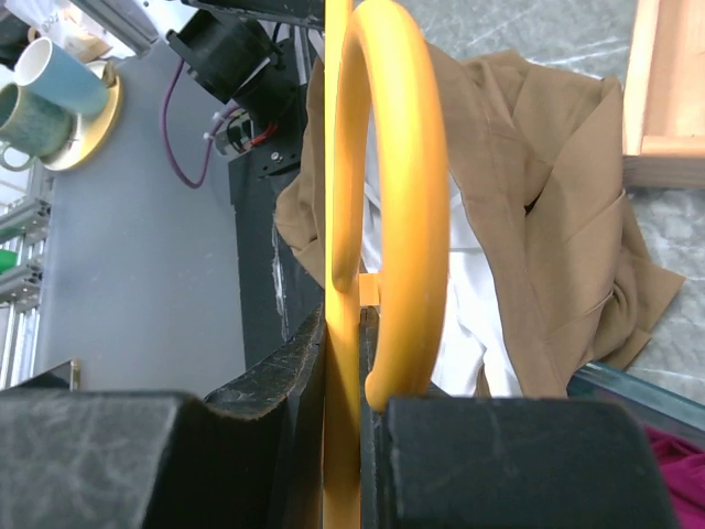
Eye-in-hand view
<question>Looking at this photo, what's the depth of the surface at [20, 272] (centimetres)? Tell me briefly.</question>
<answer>66.5 centimetres, roughly.</answer>
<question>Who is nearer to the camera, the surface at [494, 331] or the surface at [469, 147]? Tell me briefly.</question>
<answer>The closer one is the surface at [469, 147].</answer>
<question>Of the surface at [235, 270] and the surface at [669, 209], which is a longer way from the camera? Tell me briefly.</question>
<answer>That would be the surface at [235, 270].</answer>
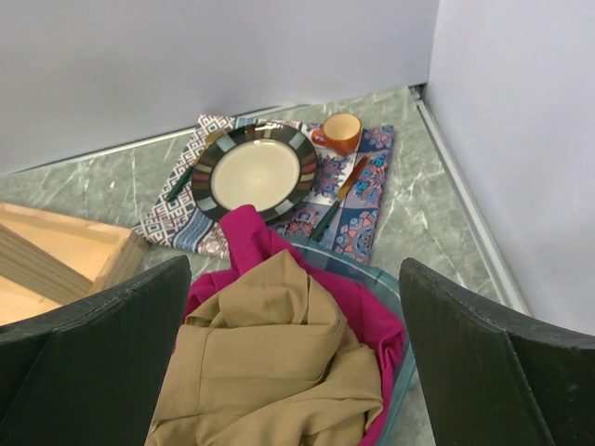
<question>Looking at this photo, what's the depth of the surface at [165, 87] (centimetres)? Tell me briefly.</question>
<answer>69.0 centimetres, roughly.</answer>
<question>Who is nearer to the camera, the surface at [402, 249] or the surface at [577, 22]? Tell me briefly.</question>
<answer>The closer one is the surface at [577, 22].</answer>
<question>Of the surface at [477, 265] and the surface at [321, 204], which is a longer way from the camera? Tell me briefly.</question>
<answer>That would be the surface at [321, 204].</answer>
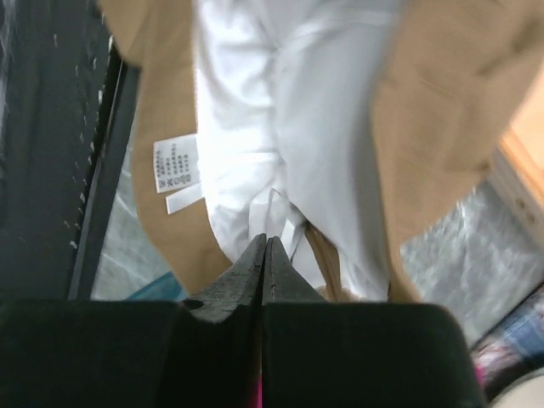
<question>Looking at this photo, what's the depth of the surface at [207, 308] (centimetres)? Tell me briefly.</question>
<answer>7.2 centimetres, roughly.</answer>
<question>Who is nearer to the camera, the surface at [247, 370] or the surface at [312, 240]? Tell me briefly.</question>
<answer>The closer one is the surface at [247, 370].</answer>
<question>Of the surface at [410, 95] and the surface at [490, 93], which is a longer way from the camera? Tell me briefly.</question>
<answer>That would be the surface at [490, 93].</answer>
